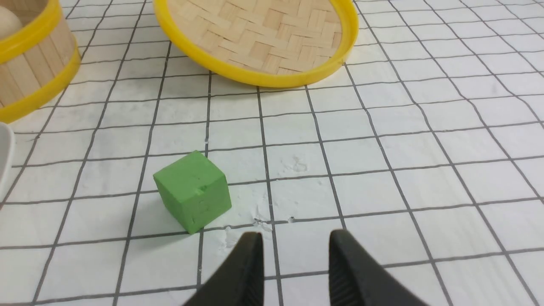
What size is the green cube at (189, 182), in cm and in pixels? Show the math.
Real size ≈ 4.6 cm
Endpoints: (176, 161), (213, 219)
Size in the image = √((213 - 176)² + (219 - 161)²) = 69 px
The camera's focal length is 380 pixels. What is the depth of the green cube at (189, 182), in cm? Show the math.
Depth = focal length · real size / size in the image = 380 · 4.6 / 69 = 25.3 cm
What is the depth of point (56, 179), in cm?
29.8
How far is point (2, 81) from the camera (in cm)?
33.1
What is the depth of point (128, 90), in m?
0.39
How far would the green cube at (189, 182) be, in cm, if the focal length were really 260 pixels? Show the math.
Depth = focal length · real size / size in the image = 260 · 4.6 / 69 = 17.3 cm
